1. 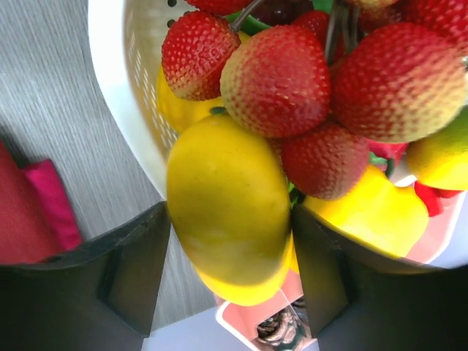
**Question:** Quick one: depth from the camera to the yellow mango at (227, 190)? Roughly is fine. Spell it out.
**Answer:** eleven centimetres

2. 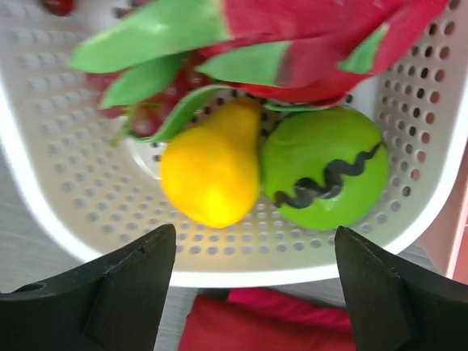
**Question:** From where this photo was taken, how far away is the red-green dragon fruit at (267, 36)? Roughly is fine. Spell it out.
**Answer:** fourteen centimetres

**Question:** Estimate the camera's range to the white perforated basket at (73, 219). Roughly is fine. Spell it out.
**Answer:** eighteen centimetres

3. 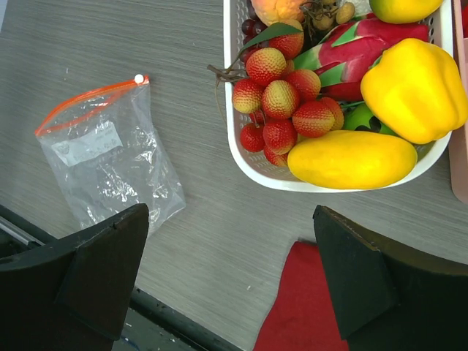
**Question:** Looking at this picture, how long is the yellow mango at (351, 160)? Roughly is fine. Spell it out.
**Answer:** twelve centimetres

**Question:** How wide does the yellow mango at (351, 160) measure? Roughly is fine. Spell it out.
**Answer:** six centimetres

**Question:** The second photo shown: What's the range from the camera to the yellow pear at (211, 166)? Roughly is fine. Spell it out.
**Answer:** eighteen centimetres

